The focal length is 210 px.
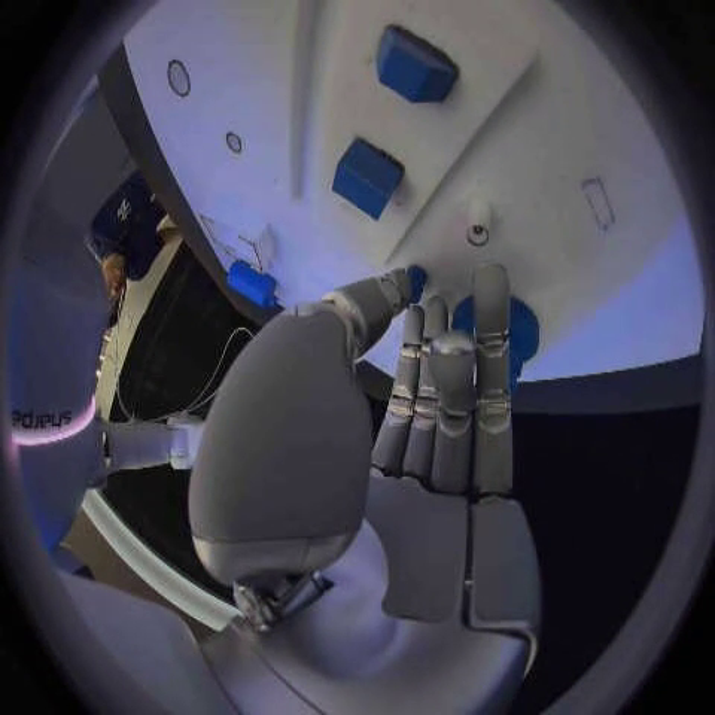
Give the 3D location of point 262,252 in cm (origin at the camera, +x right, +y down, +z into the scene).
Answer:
(-8.6, -7.6, 15.8)

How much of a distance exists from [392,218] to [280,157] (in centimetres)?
6.5

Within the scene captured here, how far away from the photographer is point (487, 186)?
0.200 ft

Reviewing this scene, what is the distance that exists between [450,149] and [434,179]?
0.041 feet

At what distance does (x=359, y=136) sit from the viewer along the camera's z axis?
6.1cm

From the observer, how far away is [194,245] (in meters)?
0.289

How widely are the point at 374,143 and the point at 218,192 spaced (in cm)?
14.6

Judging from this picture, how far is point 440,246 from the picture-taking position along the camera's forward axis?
0.325 ft

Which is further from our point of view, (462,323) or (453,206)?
(462,323)

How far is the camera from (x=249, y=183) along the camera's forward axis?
105 millimetres

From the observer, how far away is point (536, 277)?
0.255 ft

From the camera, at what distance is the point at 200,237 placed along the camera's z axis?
0.250 m

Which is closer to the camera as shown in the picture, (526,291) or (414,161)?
(414,161)

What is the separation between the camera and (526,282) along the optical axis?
8.4cm

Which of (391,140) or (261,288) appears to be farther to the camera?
(261,288)

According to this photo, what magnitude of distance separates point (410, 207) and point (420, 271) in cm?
4.3

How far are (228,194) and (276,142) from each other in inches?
3.12

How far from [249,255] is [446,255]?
0.172 m

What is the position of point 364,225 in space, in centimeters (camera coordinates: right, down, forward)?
(0.2, -5.9, 10.3)

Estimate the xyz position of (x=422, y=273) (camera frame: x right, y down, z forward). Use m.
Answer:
(0.039, -0.043, 0.118)

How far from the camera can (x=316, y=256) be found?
157 millimetres

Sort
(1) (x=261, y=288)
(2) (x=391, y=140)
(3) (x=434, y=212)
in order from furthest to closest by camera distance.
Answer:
(1) (x=261, y=288)
(3) (x=434, y=212)
(2) (x=391, y=140)

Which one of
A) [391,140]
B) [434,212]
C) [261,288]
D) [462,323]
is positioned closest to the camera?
[391,140]
